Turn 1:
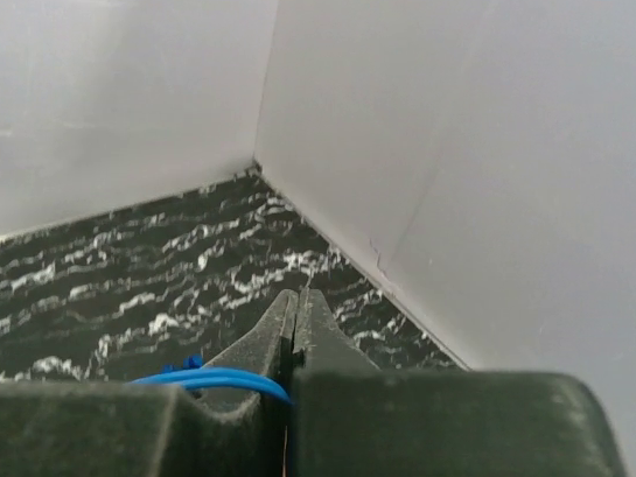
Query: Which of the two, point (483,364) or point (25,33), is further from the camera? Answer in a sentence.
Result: Of point (483,364) and point (25,33), the one farther from the camera is point (483,364).
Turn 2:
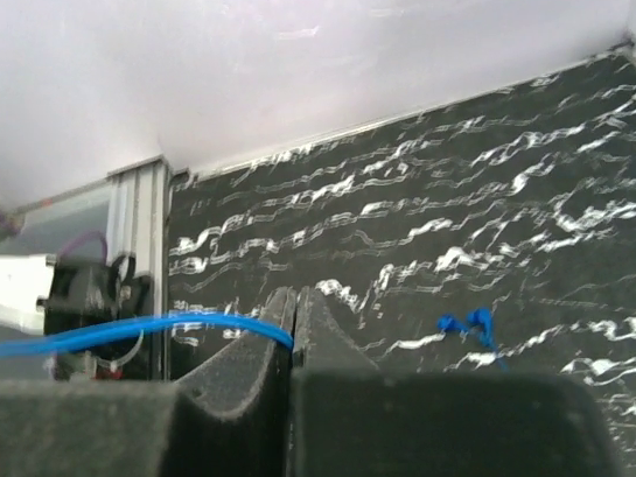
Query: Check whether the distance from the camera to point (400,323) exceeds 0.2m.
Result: yep
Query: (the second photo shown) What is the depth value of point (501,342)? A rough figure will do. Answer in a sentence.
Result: The picture puts point (501,342) at a depth of 0.52m.
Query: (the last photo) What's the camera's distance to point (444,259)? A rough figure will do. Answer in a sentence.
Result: Relative to the camera, point (444,259) sits at a depth of 0.59m.
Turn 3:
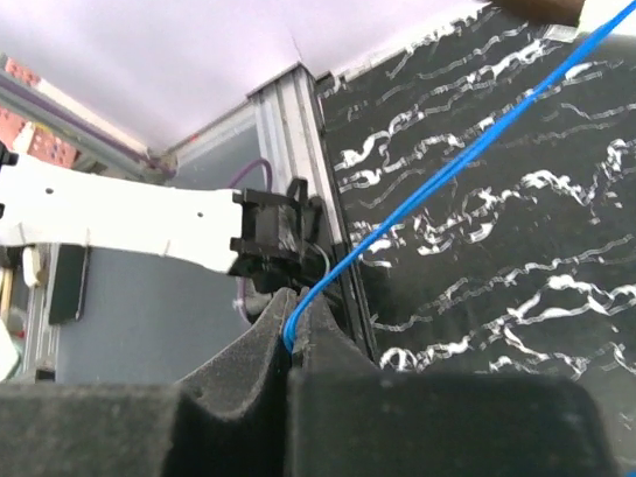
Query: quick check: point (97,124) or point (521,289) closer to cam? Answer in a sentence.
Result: In this photo, of point (97,124) and point (521,289), the one closer to the camera is point (521,289).
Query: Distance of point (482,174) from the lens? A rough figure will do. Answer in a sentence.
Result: The distance between the lens and point (482,174) is 0.52m.
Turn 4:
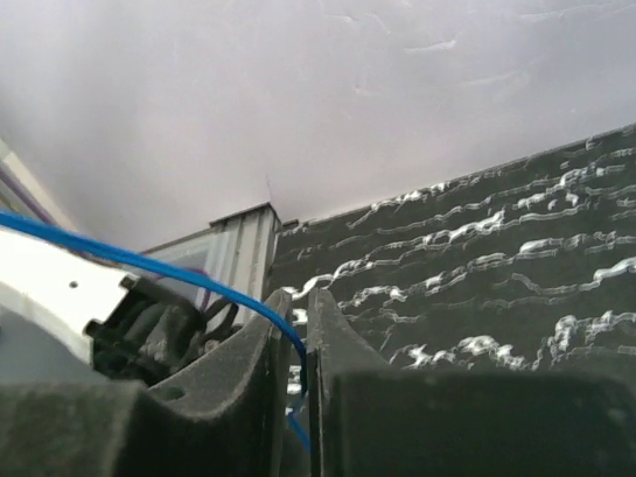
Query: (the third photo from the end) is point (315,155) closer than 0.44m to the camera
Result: nope
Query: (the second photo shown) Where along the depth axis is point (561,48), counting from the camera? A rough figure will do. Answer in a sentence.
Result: Seen from the camera, point (561,48) lies at a depth of 0.76m.
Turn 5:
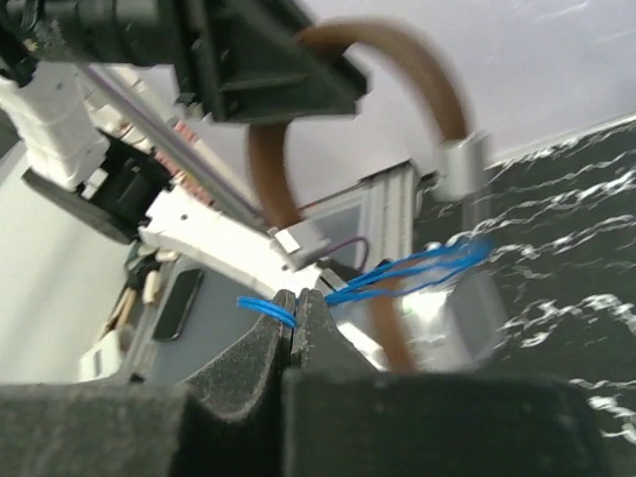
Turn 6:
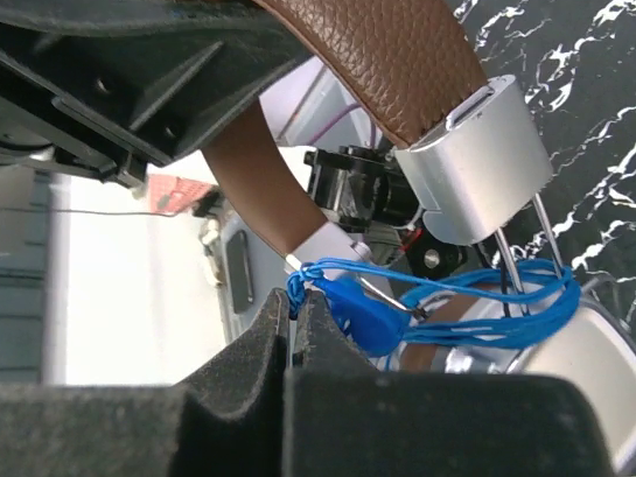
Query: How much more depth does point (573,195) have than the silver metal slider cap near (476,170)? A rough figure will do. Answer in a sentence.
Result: Point (573,195) is farther from the camera than the silver metal slider cap near (476,170) by 0.32m.
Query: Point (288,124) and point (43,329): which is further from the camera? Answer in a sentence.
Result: As for point (288,124) and point (43,329), the farther away is point (43,329).
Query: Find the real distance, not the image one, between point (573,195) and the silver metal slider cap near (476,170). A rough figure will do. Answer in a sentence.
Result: In the real scene, point (573,195) and the silver metal slider cap near (476,170) are separated by 0.36m, point to point.
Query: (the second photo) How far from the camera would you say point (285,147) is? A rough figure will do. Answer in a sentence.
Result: Point (285,147) sits 0.77m from the camera.
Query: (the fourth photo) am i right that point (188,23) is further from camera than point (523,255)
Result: yep
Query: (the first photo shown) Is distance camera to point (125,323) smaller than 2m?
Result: yep
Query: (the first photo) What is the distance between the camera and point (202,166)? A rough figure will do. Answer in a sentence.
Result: The z-distance from the camera to point (202,166) is 1.01m.
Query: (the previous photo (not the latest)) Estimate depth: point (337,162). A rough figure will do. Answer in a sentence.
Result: Measured from the camera, point (337,162) is 0.83m away.
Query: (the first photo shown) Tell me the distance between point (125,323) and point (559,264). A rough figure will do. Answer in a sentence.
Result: Going straight from point (125,323) to point (559,264) covers 0.59m.
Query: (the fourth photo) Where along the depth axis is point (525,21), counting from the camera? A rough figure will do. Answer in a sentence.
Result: The distance from the camera to point (525,21) is 0.56m.
